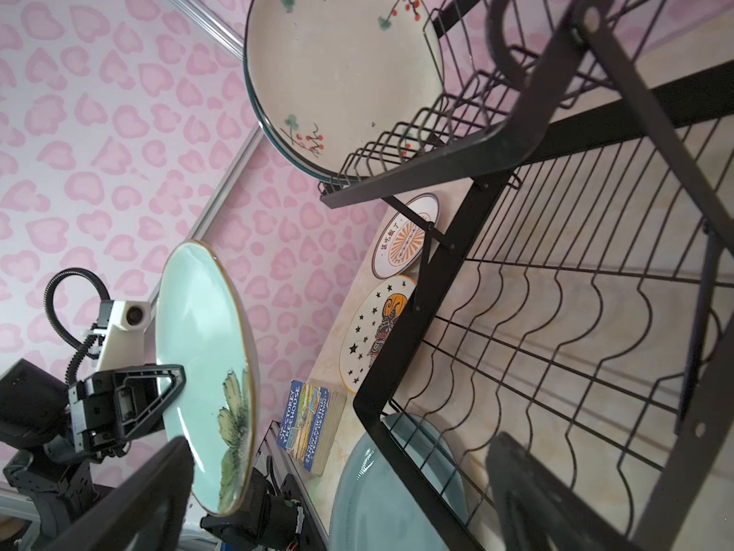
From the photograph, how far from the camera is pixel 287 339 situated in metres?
0.817

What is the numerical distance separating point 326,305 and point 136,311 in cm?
56.9

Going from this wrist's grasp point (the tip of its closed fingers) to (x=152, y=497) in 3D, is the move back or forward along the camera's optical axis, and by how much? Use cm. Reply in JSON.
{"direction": "back", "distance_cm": 2.1}

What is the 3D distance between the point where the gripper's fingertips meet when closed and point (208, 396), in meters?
0.206

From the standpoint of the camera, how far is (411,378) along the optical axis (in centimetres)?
46.1

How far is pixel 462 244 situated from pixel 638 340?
0.742 feet

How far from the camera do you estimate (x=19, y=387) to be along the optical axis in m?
0.271

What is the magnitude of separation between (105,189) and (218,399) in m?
0.666

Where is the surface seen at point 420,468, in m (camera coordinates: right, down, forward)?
(0.057, 0.197, 0.343)

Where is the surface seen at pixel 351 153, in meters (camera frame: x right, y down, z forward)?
(-0.017, -0.113, 0.304)

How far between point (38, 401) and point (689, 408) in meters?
0.526

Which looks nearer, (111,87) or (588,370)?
(588,370)

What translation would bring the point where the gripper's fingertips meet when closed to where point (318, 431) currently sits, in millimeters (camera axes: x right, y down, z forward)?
(-78, 208, 446)

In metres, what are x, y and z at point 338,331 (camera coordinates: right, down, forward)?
(-0.073, 0.129, 0.750)

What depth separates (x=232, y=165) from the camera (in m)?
0.717

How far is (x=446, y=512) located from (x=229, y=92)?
893 millimetres

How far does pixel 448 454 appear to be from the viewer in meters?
0.333

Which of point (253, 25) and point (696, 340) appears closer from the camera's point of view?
point (696, 340)

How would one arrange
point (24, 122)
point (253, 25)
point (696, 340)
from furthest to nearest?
1. point (24, 122)
2. point (253, 25)
3. point (696, 340)

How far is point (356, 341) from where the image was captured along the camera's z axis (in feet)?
2.023

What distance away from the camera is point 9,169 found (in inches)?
21.72

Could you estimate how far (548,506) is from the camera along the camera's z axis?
0.218 feet

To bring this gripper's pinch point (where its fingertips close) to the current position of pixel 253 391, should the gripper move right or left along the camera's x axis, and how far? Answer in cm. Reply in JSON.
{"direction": "left", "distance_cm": 6.5}

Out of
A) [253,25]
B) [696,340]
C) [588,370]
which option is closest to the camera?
[696,340]

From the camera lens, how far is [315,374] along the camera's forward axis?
732 millimetres

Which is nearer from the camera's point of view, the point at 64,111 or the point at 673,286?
the point at 673,286

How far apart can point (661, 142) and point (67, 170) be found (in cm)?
90.5
